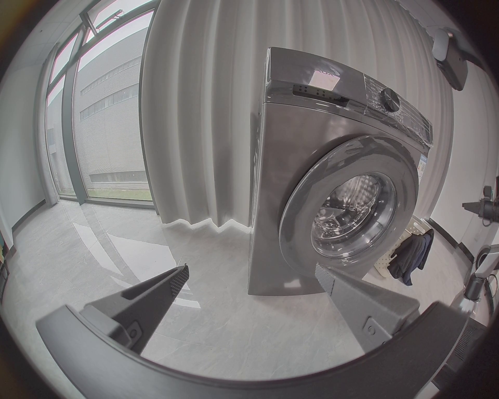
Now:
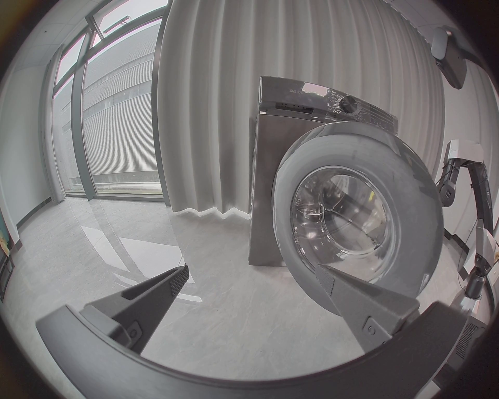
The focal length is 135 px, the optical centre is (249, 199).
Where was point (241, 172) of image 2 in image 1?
[239, 179]
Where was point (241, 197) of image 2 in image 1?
[239, 208]
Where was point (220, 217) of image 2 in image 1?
[215, 230]
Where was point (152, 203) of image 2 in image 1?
[142, 211]
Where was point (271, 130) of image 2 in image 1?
[284, 129]
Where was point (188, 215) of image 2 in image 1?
[180, 228]
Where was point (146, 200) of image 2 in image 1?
[137, 207]
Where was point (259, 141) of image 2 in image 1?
[265, 146]
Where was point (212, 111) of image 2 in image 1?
[205, 106]
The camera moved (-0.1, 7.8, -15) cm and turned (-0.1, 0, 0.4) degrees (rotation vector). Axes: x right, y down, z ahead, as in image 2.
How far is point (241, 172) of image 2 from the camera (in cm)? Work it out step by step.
Same point in image 1: (239, 179)
Lens distortion: small
Without the rotation = (239, 179) rotated by (0.1, 0, -0.4) degrees = (239, 179)
Shift in y = 179 - 172 = 7 px, too small to triangulate
Depth by eye ~ 97.6 cm
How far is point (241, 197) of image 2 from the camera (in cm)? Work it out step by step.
Same point in image 1: (239, 208)
Lens distortion: small
Without the rotation = (239, 208) rotated by (0.1, 0, -0.4) degrees = (239, 208)
Shift in y = 208 - 197 = 11 px
Pixels from centre = 208 - 199 = 9 px
Depth = (focal length * move down - pixels from centre * move ahead) / shift = (135 * 7.8 - 9 * (-15)) / 11 = (1053 - (-135)) / 11 = 1188 / 11 = 108.0 cm
